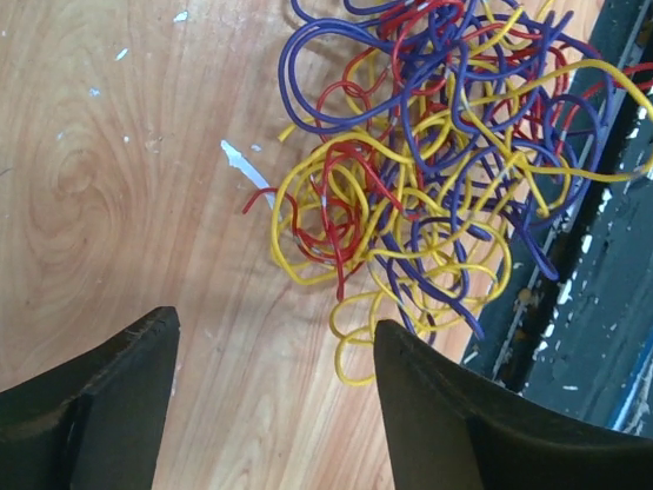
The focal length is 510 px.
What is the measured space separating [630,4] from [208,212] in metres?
0.184

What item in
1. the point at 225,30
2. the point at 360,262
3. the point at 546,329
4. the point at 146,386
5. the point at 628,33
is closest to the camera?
the point at 146,386

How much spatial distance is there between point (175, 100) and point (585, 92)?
0.165 meters

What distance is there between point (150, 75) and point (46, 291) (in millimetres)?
77

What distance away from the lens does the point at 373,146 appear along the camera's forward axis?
17.0 centimetres

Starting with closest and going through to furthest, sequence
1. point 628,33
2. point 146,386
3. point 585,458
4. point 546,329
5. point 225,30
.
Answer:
point 585,458
point 146,386
point 225,30
point 628,33
point 546,329

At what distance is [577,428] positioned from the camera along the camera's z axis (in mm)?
75

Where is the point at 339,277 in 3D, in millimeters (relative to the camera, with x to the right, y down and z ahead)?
(4, 12, 189)

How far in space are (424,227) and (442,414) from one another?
0.336 feet

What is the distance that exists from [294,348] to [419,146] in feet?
0.284

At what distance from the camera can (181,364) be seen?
18.0 cm

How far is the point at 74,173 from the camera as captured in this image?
0.152m

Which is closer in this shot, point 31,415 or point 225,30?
point 31,415

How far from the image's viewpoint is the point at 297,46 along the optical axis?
163 millimetres

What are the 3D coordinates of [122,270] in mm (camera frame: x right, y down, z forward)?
(-68, 8, 165)

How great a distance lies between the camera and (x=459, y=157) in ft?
0.577

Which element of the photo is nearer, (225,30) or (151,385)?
(151,385)

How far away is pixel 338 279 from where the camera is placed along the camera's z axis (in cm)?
19.0

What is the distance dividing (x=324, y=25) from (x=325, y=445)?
16.1 cm

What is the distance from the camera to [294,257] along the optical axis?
18.5 cm

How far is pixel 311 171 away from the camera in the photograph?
0.576 ft

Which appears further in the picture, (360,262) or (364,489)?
(364,489)

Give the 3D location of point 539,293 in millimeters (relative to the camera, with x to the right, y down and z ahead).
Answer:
(96, 22, 240)
